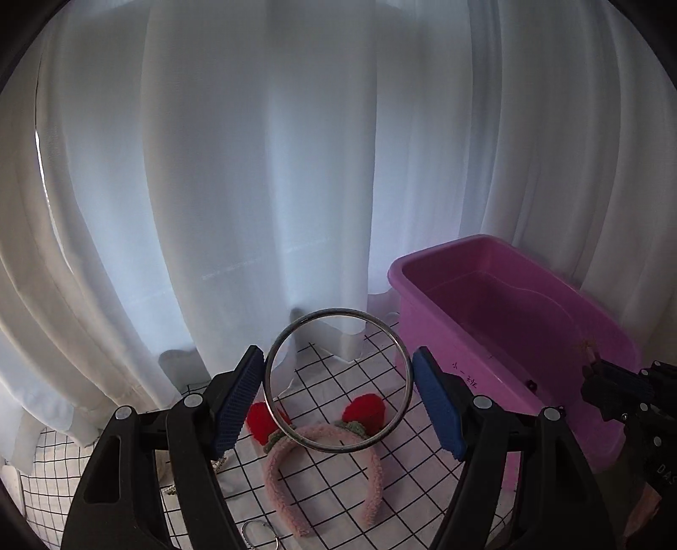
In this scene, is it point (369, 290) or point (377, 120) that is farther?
point (369, 290)

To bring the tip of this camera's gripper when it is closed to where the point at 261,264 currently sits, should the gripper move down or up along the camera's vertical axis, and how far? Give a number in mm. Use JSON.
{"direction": "up", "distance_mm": 54}

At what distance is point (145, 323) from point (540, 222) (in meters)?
0.70

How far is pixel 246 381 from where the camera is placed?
3.70 inches

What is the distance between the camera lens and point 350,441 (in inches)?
11.43

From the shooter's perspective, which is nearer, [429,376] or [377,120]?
[429,376]

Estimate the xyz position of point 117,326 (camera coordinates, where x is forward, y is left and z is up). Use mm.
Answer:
(193, 225, -44)

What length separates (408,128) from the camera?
29.6cm

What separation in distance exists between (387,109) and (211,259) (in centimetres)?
26.7

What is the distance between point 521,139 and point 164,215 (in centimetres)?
49.5

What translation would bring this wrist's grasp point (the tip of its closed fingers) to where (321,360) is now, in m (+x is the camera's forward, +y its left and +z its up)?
(0.299, 0.027, -0.097)

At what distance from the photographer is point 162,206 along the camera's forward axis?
16.5 centimetres

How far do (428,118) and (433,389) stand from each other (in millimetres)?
346

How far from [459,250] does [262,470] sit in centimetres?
43.3

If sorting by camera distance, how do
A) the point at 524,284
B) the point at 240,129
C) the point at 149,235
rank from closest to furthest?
the point at 240,129 → the point at 149,235 → the point at 524,284

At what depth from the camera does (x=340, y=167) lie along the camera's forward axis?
0.25 metres

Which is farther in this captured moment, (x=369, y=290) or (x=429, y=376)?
(x=369, y=290)

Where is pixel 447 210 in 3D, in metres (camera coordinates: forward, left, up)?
(0.375, -0.172, 0.115)

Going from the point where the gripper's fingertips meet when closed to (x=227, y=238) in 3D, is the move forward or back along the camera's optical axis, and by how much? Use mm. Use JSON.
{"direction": "forward", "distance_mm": 84}

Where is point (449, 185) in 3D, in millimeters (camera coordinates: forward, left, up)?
(352, -170, 150)

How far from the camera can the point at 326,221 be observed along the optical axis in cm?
30.0

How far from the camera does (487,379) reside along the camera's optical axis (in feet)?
0.64

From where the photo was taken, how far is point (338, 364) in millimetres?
423

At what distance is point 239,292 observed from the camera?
242mm

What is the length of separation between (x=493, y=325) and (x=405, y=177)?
1.044 feet

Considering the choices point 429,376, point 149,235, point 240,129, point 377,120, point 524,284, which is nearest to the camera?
point 429,376

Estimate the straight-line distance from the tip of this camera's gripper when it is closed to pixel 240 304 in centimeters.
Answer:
15.4
